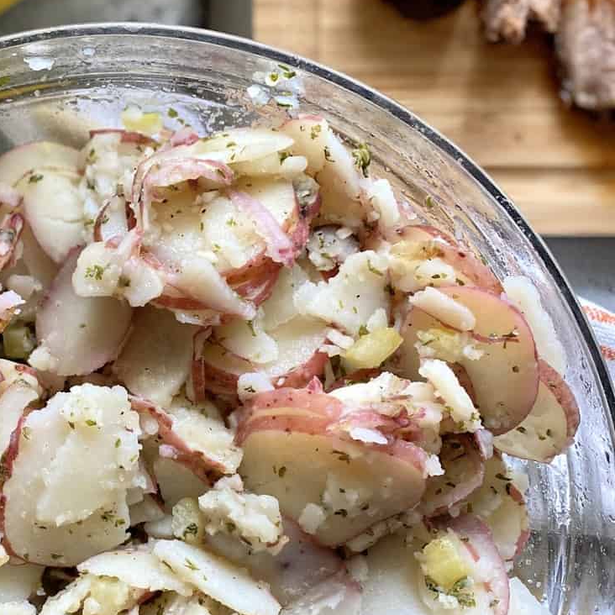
- longest extent of the potato slice with red edge at (x=326, y=465): 4.5 centimetres
- the potato slice with red edge at (x=326, y=465) to the potato salad at (x=149, y=505) dist: 4.6 centimetres
- sensor-to-potato slice with red edge at (x=326, y=465) distance: 43.7 centimetres
